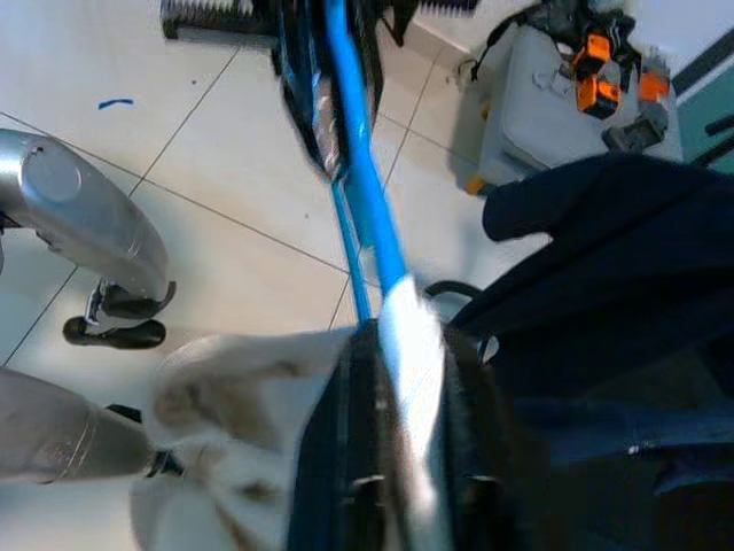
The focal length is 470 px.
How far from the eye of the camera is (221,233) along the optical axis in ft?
3.582

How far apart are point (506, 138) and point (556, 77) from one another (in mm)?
249

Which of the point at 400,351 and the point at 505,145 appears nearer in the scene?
the point at 400,351

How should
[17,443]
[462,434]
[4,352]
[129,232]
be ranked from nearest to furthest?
[462,434] < [17,443] < [129,232] < [4,352]

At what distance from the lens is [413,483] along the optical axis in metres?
0.072

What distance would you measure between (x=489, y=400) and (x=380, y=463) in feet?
0.071

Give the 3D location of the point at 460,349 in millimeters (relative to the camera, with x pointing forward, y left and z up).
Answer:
(87, -18, -15)

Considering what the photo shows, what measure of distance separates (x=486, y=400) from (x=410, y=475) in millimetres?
17

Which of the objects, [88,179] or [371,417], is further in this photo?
[88,179]

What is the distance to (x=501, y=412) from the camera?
0.075m

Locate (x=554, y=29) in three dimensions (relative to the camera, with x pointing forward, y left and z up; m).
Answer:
(1.196, -0.486, 0.617)

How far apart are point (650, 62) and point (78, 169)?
1.356 meters

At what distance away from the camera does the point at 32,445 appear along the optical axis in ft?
1.325

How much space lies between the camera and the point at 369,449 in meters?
0.068

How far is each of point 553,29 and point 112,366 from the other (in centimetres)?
130.6

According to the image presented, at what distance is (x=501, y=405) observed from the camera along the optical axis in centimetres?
7.7

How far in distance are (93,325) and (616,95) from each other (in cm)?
128.4

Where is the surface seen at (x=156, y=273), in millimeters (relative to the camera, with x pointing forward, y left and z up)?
(685, 311, -9)

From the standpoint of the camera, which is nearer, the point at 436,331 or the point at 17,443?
the point at 436,331

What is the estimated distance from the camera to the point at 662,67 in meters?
1.219

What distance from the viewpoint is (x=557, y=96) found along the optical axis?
1.180 meters

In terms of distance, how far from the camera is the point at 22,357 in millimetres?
860

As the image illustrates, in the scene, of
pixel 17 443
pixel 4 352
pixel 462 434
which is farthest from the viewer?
pixel 4 352
